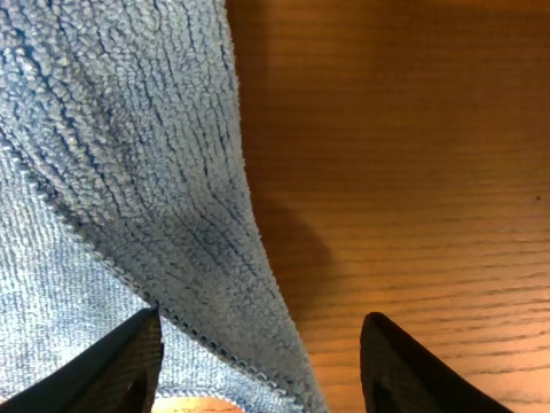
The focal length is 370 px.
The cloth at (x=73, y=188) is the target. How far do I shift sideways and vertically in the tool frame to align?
left by 6.2 centimetres / up by 2.5 centimetres
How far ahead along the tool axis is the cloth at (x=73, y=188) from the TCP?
4.2 centimetres
